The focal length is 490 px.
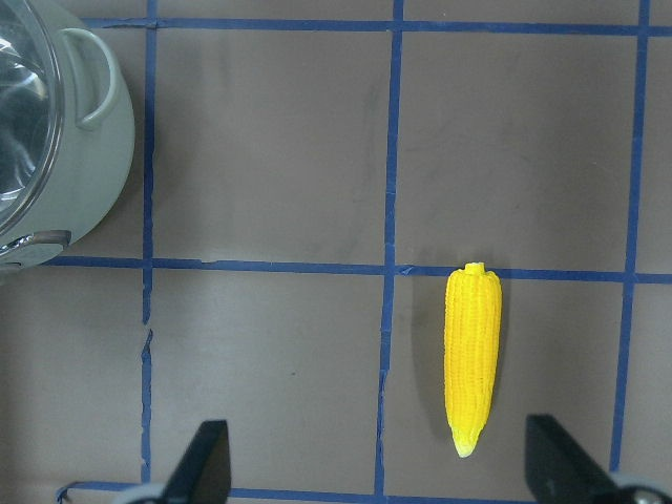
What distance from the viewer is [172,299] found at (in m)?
0.50

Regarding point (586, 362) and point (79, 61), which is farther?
point (586, 362)

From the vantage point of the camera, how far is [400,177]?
0.48 m

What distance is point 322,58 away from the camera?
0.47 meters

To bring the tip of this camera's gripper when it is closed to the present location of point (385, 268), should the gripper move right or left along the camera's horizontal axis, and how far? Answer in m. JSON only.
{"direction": "right", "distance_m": 0.036}

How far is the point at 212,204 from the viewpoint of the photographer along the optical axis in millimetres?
488

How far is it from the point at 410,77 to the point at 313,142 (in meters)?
0.11

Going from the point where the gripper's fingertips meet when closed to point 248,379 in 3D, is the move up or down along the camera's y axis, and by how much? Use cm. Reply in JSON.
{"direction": "down", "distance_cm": 7.2}

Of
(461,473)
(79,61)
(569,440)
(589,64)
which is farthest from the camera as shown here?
(461,473)

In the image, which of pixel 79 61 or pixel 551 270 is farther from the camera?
pixel 551 270

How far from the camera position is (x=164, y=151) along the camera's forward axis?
1.594 feet

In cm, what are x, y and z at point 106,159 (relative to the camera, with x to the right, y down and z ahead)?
(-19.6, -8.0, 41.3)

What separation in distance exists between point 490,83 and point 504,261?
17.4 cm

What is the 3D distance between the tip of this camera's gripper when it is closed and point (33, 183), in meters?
0.33

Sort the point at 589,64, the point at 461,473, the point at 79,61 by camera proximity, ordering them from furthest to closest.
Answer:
the point at 461,473 > the point at 589,64 > the point at 79,61

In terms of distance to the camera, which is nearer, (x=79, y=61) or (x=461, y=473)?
(x=79, y=61)

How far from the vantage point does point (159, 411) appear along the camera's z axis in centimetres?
50.6

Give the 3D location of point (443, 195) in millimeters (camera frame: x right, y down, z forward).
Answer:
(104, -57, 480)

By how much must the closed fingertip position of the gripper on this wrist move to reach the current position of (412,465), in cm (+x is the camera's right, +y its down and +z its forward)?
(6.5, 16.1, 34.1)

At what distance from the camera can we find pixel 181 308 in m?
0.50

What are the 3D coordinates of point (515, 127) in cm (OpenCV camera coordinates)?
(17.2, -12.2, 47.2)

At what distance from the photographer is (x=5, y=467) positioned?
51.7cm

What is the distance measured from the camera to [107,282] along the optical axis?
19.61 inches

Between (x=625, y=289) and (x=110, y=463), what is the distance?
1.825 feet

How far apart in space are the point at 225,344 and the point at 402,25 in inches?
14.22

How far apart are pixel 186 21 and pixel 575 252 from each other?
444 mm

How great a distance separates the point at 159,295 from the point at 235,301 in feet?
0.26
